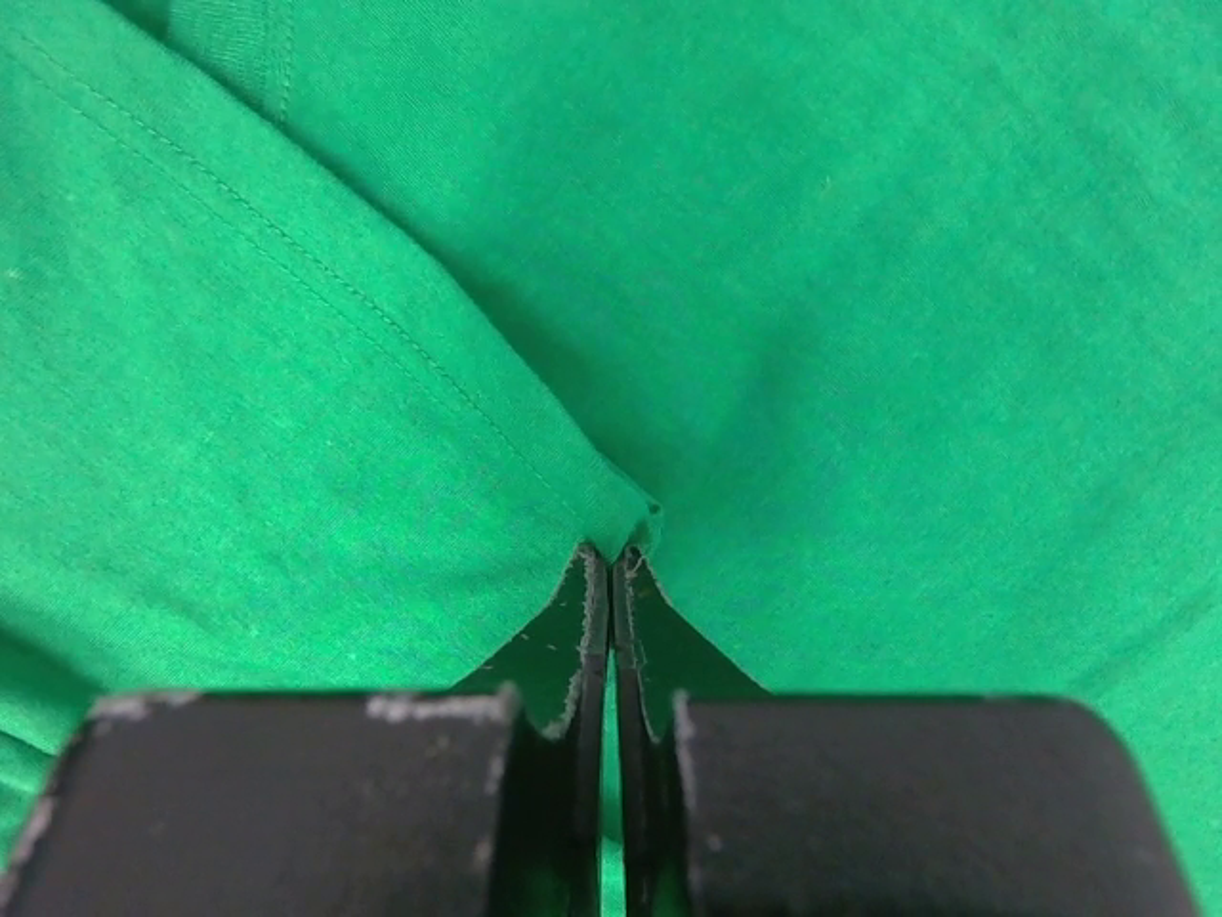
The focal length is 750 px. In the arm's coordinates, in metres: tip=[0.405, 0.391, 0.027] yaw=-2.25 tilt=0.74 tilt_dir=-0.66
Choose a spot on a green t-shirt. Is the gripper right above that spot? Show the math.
Green t-shirt: at (401, 297)
Where the gripper would land: (611, 554)
Error right in the picture ≈ -0.041 m
Error up in the picture ≈ 0.053 m
Picture right, in the arm's axes = (cos(yaw), sin(yaw)) = (cos(-2.25), sin(-2.25)) = (-0.628, -0.778)
Picture up, in the arm's axes = (-sin(yaw), cos(yaw)) = (0.778, -0.628)
Move = error right * picture right + error up * picture up = -0.041 * (-0.628, -0.778) + 0.053 * (0.778, -0.628) = (0.067, -0.001) m
New position = tip + move = (0.405, 0.391) + (0.067, -0.001) = (0.472, 0.390) m
Length of the move = sqrt(0.067^2 + (-0.001)^2) = 0.067 m
Lined up (within 0.02 m)? 0.067 >= 0.02, so no
